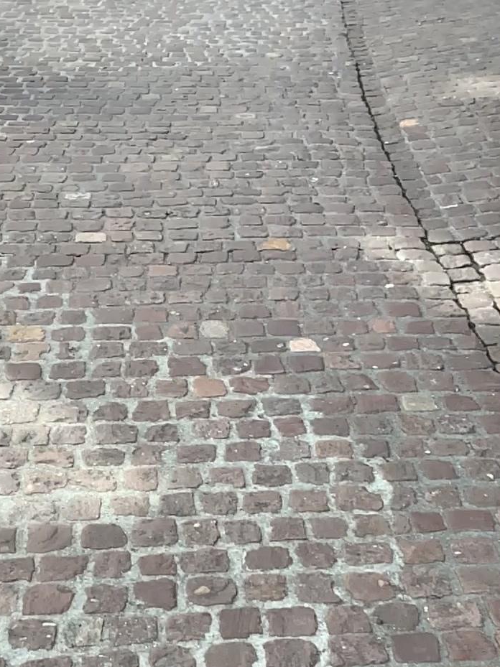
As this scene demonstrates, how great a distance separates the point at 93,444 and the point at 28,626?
0.65 m

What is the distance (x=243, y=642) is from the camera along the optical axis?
82.1 inches

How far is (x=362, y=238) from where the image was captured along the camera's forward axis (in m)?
3.86

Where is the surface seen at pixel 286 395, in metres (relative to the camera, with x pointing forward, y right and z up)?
(2.92, 0.09, -0.16)

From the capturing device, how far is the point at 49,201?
4.16 meters

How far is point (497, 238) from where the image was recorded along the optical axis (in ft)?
12.6

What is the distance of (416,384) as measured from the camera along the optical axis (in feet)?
9.77

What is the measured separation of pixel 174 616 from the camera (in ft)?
7.06

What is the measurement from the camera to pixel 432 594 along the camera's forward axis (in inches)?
87.4

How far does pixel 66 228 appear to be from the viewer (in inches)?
155

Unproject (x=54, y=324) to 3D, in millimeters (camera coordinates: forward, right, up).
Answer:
(3270, -555, 23)

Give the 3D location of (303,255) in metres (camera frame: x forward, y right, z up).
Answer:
(3.74, 0.17, 0.25)

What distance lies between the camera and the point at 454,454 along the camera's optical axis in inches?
105
